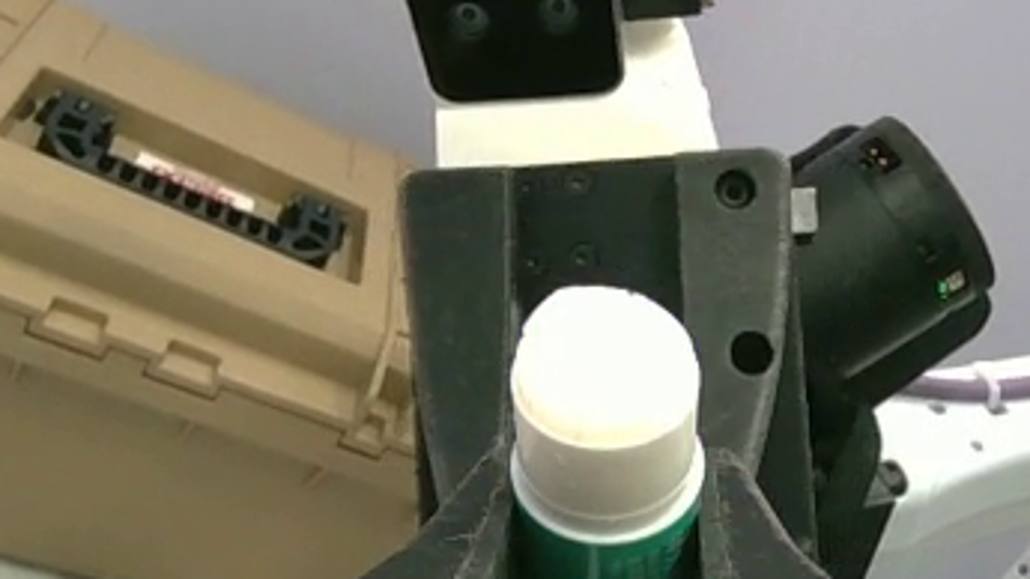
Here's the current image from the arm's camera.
Prompt: Set the gripper width for the white cap seen at column 604, row 359: how wide is it?
Response: 1.6 centimetres

Prompt: How long would the white cap seen at column 604, row 359 be if I held it up to a ruler?
Response: 2.4 centimetres

Prompt: What's the 3D distance the glue stick seen at column 610, row 464 to the white cap seen at column 604, row 359?
Response: 1.0 centimetres

Prompt: Find the distance between the white cap seen at column 604, row 359 and the camera.
Response: 10.8 centimetres

